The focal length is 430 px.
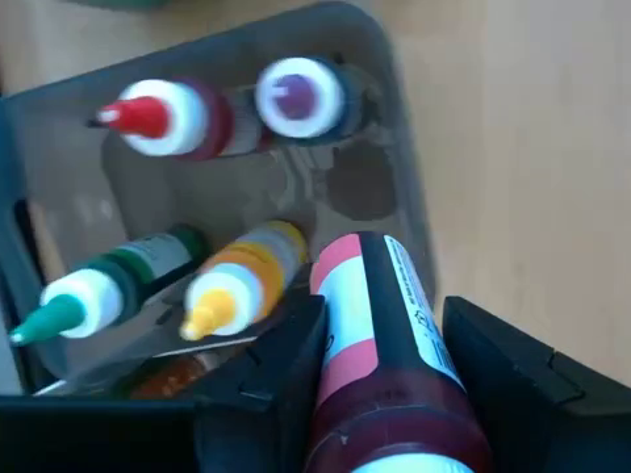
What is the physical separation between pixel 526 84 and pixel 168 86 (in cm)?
18.1

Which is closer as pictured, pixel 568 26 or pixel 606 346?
pixel 568 26

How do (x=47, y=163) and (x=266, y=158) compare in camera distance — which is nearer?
(x=266, y=158)

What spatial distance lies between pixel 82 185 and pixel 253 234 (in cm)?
13.3

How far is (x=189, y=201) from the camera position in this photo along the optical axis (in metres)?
0.27

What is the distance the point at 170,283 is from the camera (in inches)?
9.16

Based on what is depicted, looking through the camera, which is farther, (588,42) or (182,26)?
(182,26)

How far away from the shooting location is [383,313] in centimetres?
8.6

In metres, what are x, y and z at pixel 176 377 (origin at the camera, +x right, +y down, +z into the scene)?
(-0.067, 0.069, 0.211)

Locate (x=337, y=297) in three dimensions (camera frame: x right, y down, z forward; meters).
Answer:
(0.005, 0.014, 0.097)

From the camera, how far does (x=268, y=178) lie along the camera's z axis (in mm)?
260

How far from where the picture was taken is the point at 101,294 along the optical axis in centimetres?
18.7

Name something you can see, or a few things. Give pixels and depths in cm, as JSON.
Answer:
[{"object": "red-capped bottle", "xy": [170, 118], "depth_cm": 15.6}, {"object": "pink-and-white label", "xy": [347, 309], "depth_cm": 9.1}, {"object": "brown bin", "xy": [387, 197], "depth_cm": 25.0}, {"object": "purple-capped bottle", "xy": [297, 99], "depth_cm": 14.6}, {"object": "yellow-tipped bottle", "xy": [242, 279], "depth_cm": 17.0}, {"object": "green-tipped bottle", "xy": [97, 289], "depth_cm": 18.6}]

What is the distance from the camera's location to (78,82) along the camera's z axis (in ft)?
0.87

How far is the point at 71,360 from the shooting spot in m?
0.29

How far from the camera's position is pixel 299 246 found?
0.809ft

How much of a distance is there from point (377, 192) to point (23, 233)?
235 millimetres

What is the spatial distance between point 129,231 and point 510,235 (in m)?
0.24
